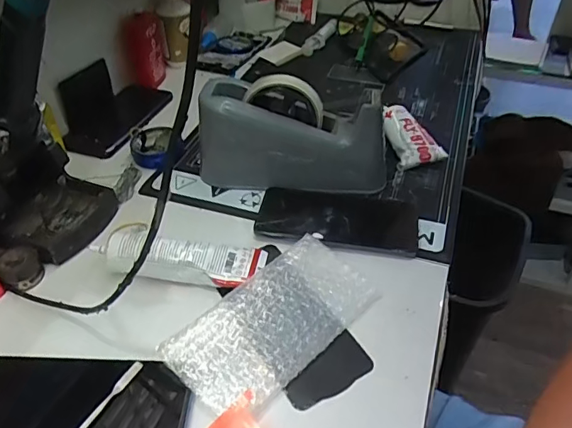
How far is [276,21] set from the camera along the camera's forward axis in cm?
92.1

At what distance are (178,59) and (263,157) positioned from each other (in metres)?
0.326

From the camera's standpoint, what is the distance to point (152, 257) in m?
0.441

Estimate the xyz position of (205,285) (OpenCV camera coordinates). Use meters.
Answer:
(-0.072, 0.064, 0.448)

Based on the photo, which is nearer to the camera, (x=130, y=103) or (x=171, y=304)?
(x=171, y=304)

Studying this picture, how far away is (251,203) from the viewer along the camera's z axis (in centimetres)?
53.6

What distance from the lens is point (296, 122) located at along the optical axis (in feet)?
1.667

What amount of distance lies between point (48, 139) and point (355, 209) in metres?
0.328

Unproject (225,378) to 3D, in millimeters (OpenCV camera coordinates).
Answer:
(-44, 122, 366)

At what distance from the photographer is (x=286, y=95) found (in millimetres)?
520

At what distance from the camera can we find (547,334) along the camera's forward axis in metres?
1.410

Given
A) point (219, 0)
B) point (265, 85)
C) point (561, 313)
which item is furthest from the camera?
point (561, 313)

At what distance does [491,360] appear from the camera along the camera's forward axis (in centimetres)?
127.8

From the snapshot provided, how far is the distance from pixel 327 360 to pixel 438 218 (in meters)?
0.211

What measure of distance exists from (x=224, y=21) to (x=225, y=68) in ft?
0.535

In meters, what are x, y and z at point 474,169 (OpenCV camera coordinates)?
(0.450, -0.107, 1.184)

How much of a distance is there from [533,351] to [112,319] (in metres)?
1.294

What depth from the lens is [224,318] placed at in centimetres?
39.8

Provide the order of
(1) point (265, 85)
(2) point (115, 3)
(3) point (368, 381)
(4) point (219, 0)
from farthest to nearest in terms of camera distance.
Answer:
(4) point (219, 0), (2) point (115, 3), (1) point (265, 85), (3) point (368, 381)

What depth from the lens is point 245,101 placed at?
52.0cm

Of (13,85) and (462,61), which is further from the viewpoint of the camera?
(462,61)

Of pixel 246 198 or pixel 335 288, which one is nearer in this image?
pixel 335 288

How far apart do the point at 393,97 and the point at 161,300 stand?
471 millimetres
